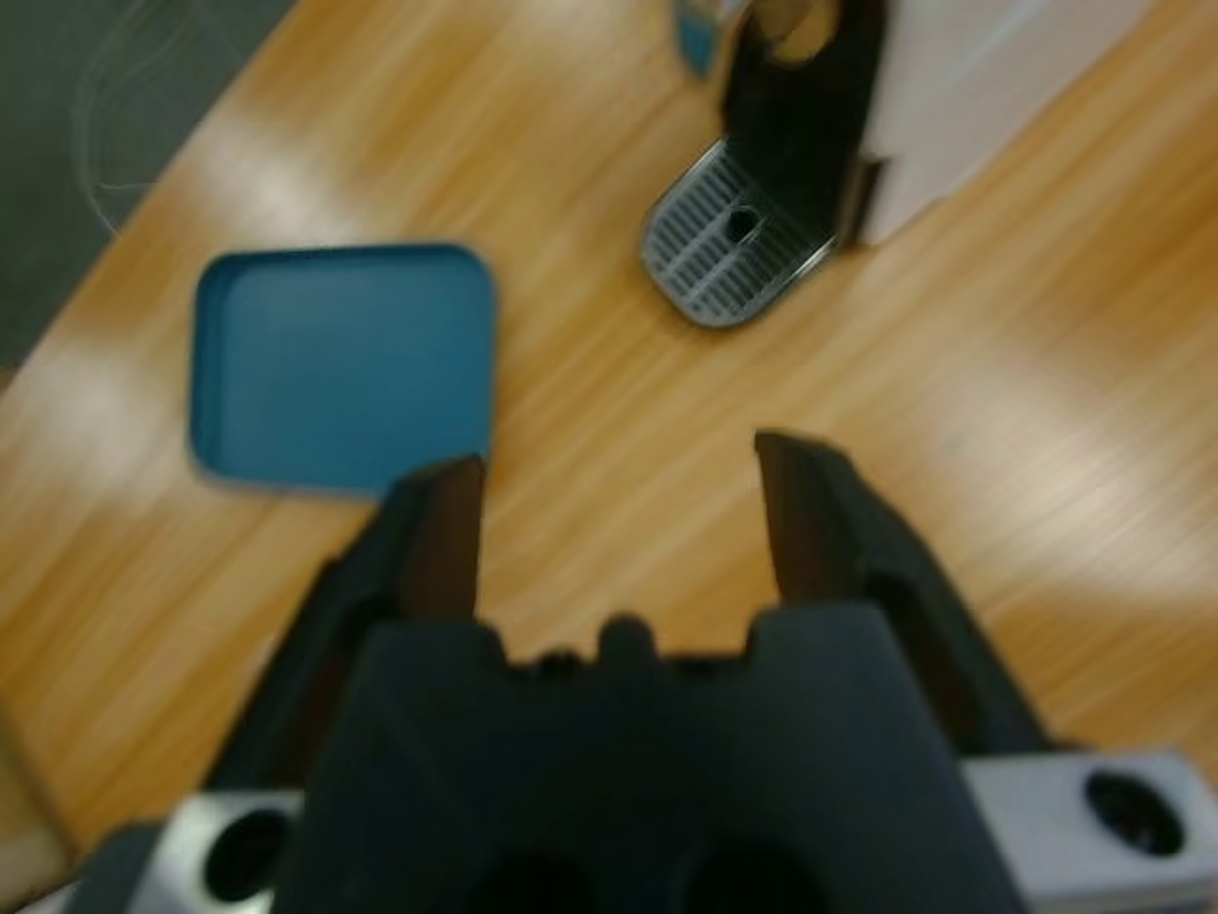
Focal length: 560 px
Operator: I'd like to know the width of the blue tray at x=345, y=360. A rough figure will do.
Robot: Approx. 16cm
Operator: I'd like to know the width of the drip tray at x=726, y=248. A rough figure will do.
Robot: Approx. 8cm
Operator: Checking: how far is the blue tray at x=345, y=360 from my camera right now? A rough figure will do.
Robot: Approx. 39cm
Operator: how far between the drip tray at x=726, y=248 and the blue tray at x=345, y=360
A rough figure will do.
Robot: Approx. 26cm
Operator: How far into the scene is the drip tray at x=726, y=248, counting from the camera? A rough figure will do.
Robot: Approx. 30cm
